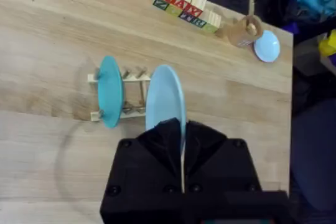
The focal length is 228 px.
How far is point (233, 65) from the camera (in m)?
0.544
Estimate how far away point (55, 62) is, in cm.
39.2
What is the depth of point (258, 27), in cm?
51.5
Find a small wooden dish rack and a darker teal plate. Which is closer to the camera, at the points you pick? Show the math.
Small wooden dish rack: pixel (133, 94), depth ≈ 44.0 cm
Darker teal plate: pixel (109, 91), depth ≈ 35.6 cm
Compare the depths: 35.6 < 44.0
Closer: darker teal plate
